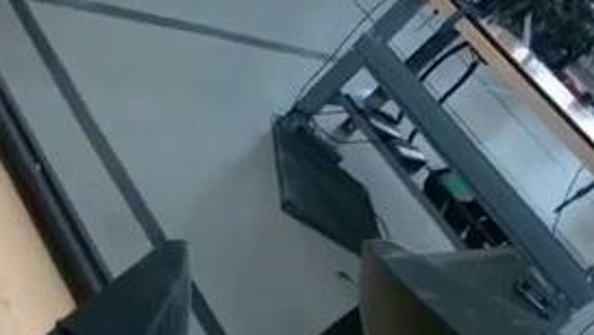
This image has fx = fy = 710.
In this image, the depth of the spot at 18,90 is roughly 78.3 inches.
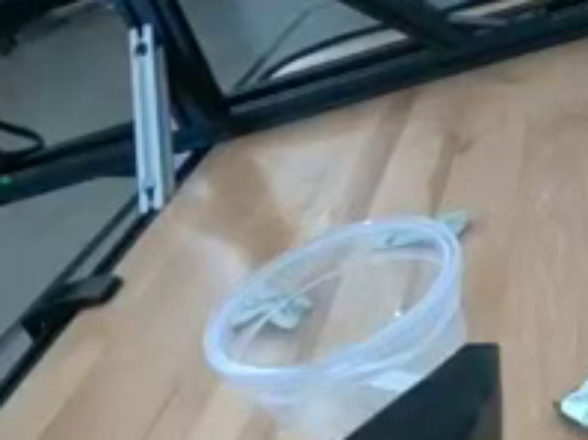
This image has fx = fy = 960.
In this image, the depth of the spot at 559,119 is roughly 22.6 inches.
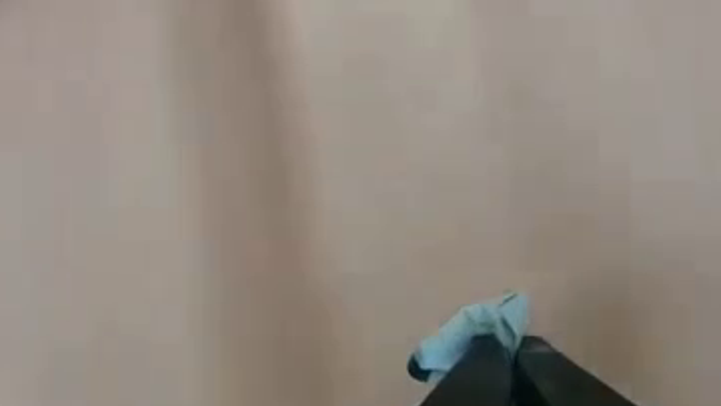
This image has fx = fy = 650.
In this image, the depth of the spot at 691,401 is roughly 4.4 inches.
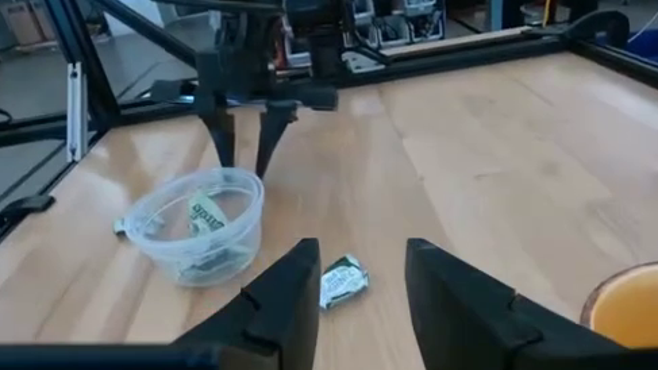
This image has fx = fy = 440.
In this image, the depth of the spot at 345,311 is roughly 11.2 inches.
